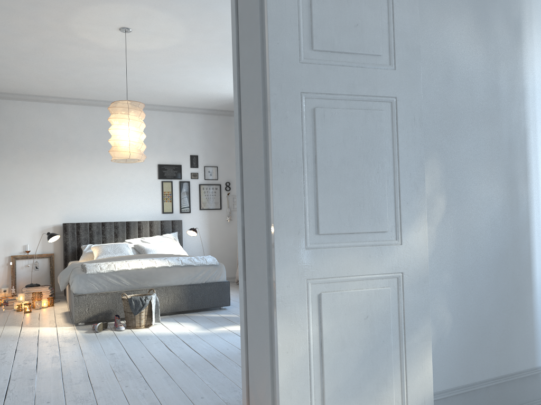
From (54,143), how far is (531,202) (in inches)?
241

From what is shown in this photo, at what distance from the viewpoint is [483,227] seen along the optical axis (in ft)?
7.66

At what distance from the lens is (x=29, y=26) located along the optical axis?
4.23 metres

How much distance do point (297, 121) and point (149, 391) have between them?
6.32 feet

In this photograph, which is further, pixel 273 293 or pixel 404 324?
pixel 404 324

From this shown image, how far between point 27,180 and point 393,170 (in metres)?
5.95

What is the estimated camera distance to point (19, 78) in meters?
5.69

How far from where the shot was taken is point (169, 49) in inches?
193

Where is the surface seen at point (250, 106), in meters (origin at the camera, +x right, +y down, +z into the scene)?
(-0.08, -0.43, 1.93)

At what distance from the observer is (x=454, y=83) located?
2279 millimetres

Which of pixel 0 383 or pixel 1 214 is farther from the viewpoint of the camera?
pixel 1 214

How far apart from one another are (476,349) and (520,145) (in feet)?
3.56

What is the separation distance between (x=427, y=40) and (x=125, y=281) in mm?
3785

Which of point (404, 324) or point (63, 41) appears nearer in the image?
point (404, 324)

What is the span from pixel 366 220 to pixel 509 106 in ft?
3.92

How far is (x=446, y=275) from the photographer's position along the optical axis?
2217 mm

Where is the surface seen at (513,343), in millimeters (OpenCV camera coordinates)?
(1249, 682, 2406)

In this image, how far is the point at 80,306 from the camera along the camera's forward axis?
15.3 ft

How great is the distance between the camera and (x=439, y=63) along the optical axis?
2.24 metres

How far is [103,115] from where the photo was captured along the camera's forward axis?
22.6ft

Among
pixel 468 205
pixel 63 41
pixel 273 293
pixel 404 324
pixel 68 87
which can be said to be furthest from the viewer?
pixel 68 87

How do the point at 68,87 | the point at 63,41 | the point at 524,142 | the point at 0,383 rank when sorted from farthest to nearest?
the point at 68,87 > the point at 63,41 > the point at 0,383 > the point at 524,142

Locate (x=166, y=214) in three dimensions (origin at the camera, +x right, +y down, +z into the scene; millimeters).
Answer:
(-1609, 59, 7262)
